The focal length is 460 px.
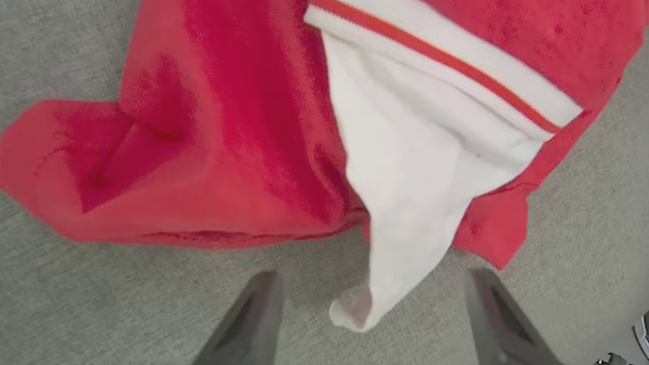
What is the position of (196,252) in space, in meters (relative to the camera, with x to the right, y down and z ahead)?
(-0.044, 0.025, 0.168)

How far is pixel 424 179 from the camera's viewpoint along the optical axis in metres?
0.14

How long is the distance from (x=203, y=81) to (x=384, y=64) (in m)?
0.05

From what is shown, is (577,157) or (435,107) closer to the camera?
(435,107)

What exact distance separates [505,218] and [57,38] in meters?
0.17

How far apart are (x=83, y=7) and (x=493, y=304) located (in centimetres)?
15.6

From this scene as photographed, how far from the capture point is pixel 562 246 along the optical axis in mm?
232

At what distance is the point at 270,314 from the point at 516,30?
0.351 feet

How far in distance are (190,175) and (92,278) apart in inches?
2.36

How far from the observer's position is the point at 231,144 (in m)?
0.13

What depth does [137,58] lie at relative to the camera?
0.15m

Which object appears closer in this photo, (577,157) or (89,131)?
(89,131)

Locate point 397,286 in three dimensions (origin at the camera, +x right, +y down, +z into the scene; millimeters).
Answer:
(23, 32, 140)

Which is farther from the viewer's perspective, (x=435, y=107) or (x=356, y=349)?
(x=356, y=349)

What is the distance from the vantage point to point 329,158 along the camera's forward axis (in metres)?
0.14

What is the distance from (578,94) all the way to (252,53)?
0.10 m

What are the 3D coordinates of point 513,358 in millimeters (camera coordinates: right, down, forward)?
(30, 28, 69)

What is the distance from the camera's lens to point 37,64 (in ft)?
0.51

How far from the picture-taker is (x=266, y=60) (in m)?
0.14

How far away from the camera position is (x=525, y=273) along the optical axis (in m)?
0.22

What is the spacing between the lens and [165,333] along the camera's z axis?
0.542ft
